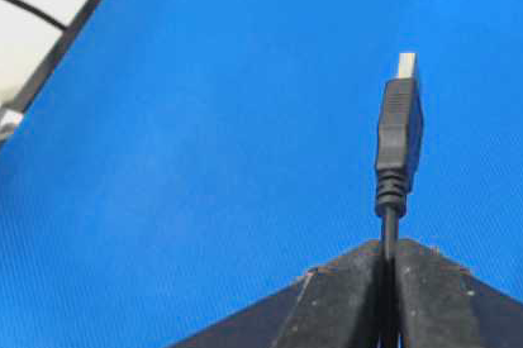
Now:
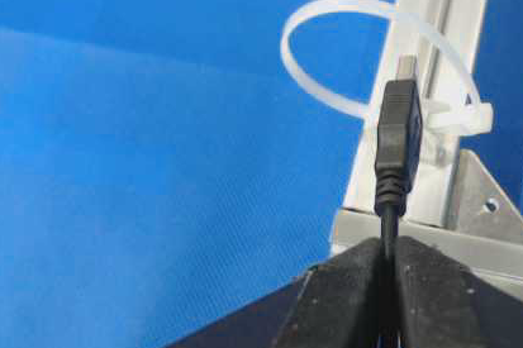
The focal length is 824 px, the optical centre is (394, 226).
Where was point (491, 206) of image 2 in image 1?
out of view
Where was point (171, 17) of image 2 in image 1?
out of view
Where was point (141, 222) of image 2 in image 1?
out of view
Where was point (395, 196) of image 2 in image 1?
moved
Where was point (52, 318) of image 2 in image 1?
out of view
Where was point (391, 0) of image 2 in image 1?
out of view
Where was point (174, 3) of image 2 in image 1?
out of view
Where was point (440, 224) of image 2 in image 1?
out of view
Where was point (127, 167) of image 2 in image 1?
out of view
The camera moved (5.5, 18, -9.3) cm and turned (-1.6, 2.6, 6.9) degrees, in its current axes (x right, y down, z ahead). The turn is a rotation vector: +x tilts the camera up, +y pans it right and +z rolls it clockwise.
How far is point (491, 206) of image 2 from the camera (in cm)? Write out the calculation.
In image 1: out of view, so can't triangulate
Depth ~ 24.0 cm
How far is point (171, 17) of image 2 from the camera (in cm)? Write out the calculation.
In image 1: out of view, so can't triangulate
Depth ~ 29.7 cm
